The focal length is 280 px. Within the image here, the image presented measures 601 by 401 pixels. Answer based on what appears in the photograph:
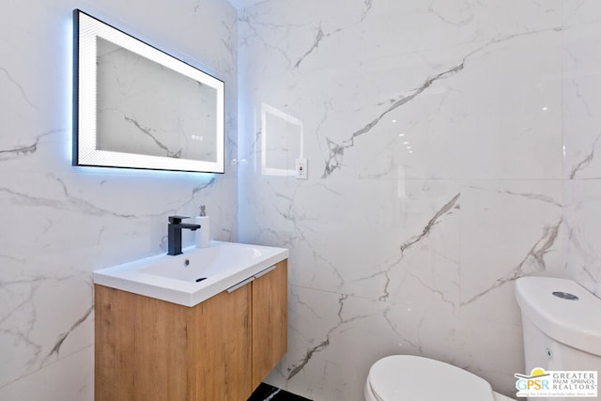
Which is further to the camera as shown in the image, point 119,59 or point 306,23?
point 306,23

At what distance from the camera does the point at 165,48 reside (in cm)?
127

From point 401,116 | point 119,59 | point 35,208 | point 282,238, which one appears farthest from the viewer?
point 282,238

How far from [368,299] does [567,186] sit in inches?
37.5

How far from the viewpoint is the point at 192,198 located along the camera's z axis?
1.43m

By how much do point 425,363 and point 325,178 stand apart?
37.4 inches

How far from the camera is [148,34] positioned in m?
1.19

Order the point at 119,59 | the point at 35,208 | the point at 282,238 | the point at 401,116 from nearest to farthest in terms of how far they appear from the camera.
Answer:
the point at 35,208
the point at 119,59
the point at 401,116
the point at 282,238

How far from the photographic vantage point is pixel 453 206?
126 centimetres

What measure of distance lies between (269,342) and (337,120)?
3.73 feet

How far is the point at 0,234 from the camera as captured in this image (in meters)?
0.78

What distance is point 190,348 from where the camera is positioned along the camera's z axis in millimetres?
819

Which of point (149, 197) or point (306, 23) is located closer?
point (149, 197)

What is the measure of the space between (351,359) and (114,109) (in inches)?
62.2

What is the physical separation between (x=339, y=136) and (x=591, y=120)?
942mm

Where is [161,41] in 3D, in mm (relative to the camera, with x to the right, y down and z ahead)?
(-627, -714, 1248)

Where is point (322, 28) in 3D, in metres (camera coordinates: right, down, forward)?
(0.12, -0.93, 1.50)

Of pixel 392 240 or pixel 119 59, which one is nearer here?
pixel 119 59

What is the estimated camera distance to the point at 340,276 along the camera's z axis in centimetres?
148

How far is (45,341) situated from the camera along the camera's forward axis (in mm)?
871

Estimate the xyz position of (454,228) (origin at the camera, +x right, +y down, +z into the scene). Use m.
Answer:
(0.70, 0.13, 1.26)

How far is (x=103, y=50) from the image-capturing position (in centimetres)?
100

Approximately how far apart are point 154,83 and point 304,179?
2.76ft
